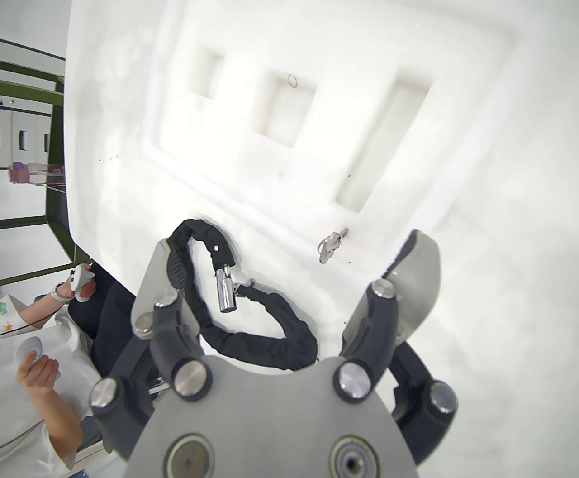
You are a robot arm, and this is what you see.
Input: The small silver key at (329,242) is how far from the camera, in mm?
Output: 145 mm
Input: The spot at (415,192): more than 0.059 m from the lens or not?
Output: yes
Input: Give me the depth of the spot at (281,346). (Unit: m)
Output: 0.259 m
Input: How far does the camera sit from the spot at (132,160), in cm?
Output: 33.0 cm
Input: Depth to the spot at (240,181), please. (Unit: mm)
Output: 211 mm
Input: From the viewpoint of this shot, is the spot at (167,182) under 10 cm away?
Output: no
